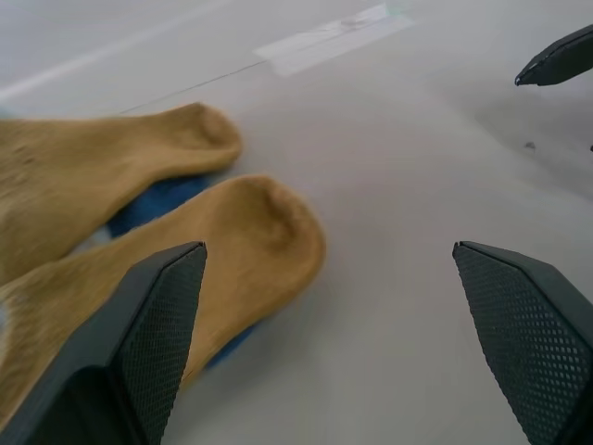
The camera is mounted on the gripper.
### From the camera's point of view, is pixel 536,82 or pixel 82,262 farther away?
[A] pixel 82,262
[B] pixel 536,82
B

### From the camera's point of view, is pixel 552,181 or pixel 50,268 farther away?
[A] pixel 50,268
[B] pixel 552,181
B

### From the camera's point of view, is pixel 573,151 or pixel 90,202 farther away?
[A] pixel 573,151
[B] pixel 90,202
A

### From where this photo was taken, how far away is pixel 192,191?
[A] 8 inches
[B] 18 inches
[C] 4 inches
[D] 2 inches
A

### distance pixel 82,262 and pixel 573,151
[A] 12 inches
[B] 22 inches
A

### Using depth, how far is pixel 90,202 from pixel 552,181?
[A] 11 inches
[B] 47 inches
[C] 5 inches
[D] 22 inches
A

